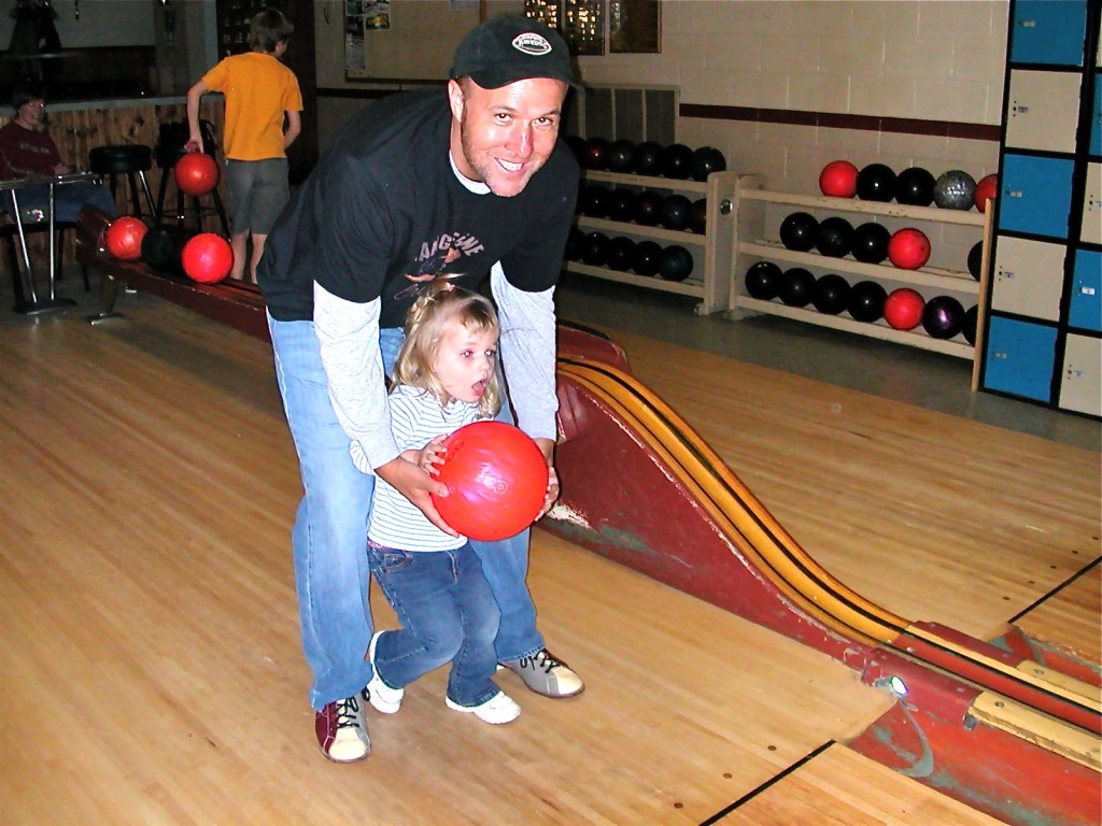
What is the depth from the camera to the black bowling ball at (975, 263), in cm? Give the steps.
Edges: (978, 241), (975, 280)
Physical size across the line of sight ~ 14.9 cm
Size in pixels = sqrt((978 - 975)**2 + (280 - 241)**2) = 39 px
Focal length ~ 1130 px
Depth = focal length * physical size / size in pixels = 1130 * 14.9 / 39 = 431.7 cm
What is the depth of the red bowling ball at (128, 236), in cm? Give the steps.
Edges: (126, 216), (126, 261)
Physical size across the line of sight ~ 19.0 cm
Size in pixels = 261 - 216 = 45 px
Depth = focal length * physical size / size in pixels = 1130 * 19.0 / 45 = 477.1 cm
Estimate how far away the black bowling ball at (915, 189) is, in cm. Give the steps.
Edges: (895, 186), (934, 186)
Physical size across the line of sight ~ 15.5 cm
Size in pixels = 934 - 895 = 39 px
Depth = focal length * physical size / size in pixels = 1130 * 15.5 / 39 = 449.1 cm
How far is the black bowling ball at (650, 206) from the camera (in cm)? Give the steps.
Edges: (648, 190), (648, 225)
Physical size across the line of sight ~ 17.4 cm
Size in pixels = 225 - 190 = 35 px
Depth = focal length * physical size / size in pixels = 1130 * 17.4 / 35 = 561.8 cm
